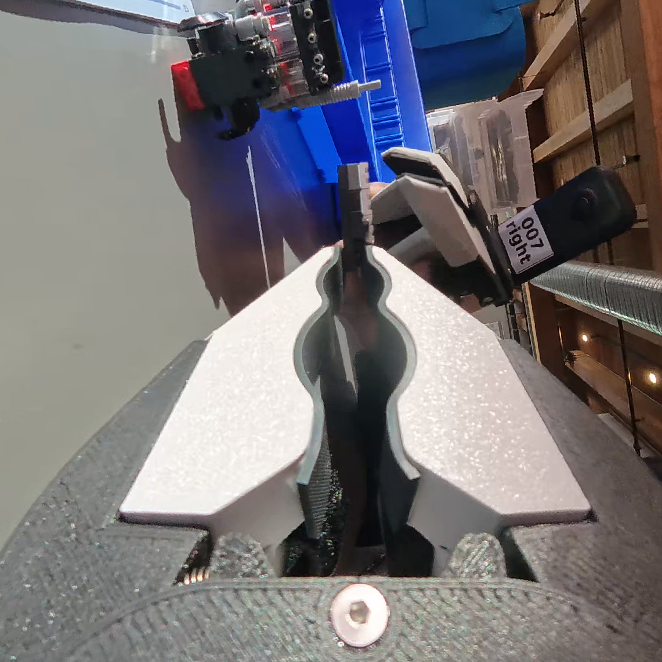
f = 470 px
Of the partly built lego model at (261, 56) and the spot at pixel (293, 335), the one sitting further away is the partly built lego model at (261, 56).
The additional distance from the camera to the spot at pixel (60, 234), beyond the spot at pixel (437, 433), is 26 mm.
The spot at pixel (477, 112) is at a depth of 1718 mm.
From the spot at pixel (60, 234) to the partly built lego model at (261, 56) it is 101 mm.
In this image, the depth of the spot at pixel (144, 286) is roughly 130 mm.
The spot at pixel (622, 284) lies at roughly 3707 mm from the camera.
